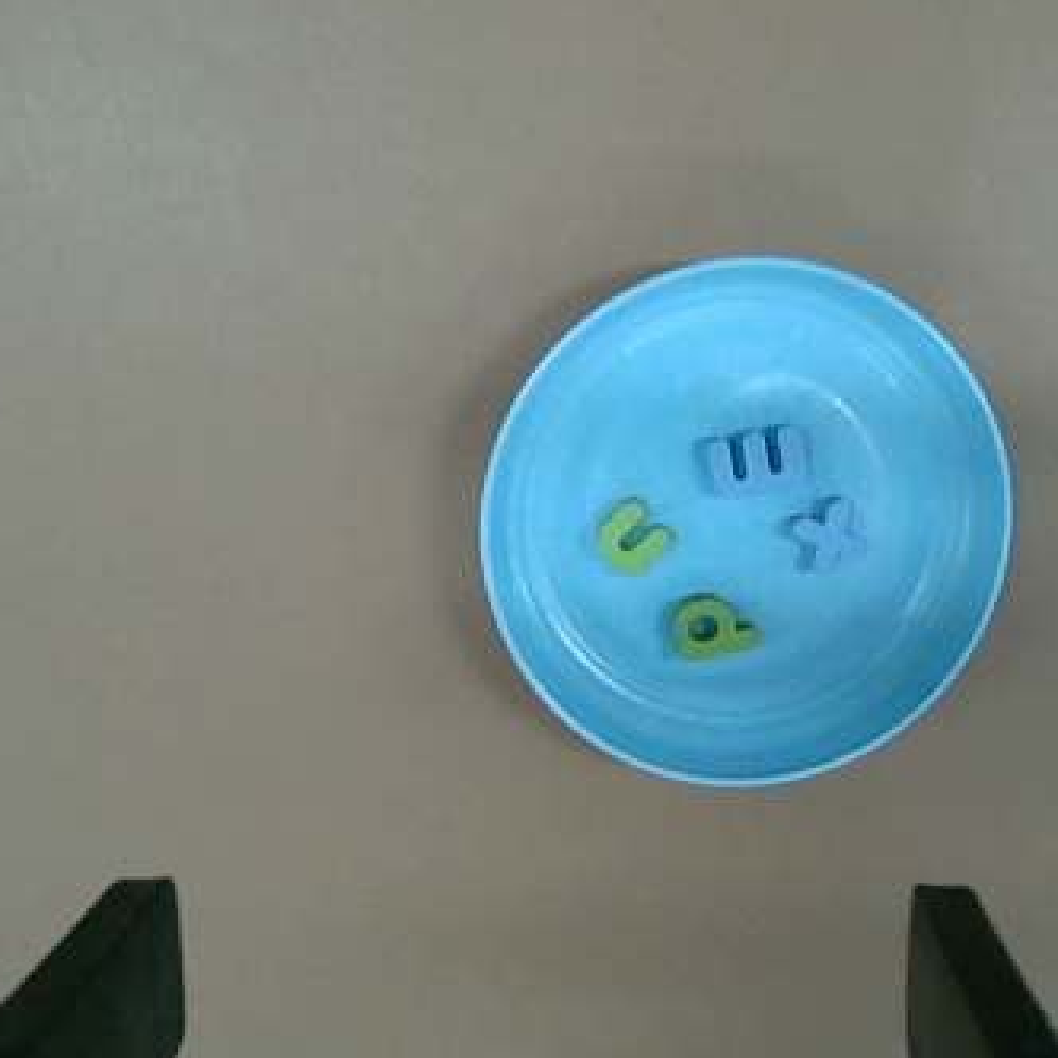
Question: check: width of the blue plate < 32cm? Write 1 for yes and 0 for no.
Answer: 1

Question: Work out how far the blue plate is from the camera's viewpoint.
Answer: It's 48.0cm away.

